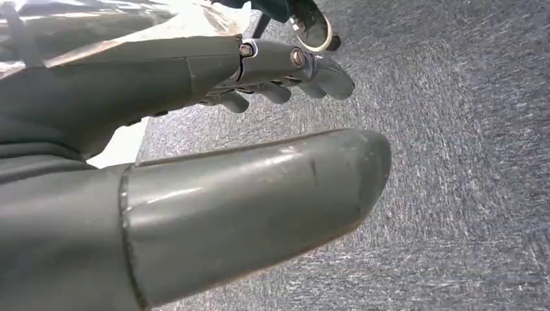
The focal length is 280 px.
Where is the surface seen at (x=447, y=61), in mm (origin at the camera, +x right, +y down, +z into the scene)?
(488, -277, 800)

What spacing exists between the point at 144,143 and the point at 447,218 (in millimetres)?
1517

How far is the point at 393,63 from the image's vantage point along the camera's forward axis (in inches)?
35.43

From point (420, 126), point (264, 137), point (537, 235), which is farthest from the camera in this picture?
point (264, 137)

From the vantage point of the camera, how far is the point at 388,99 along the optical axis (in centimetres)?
85.7

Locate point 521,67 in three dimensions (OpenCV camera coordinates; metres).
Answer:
(0.606, -0.224, 0.687)

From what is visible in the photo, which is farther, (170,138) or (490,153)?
(170,138)

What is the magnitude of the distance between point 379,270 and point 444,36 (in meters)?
0.714

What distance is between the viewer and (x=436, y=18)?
88.2cm

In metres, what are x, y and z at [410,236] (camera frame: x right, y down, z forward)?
(0.316, 0.192, 0.667)

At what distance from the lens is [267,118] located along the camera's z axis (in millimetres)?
1117

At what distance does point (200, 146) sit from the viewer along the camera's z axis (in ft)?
4.202

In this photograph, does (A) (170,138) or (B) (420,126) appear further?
(A) (170,138)

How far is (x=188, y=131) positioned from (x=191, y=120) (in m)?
0.068

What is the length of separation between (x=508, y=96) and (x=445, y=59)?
20.3 centimetres

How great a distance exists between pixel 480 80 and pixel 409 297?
585 millimetres

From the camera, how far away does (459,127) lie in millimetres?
710

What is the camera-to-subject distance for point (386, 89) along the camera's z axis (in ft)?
2.867

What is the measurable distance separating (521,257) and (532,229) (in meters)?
0.062

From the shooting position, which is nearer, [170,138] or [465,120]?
[465,120]

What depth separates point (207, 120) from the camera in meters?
1.337

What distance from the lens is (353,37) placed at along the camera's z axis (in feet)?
3.432

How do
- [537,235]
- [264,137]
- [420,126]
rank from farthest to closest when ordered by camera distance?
[264,137] → [420,126] → [537,235]
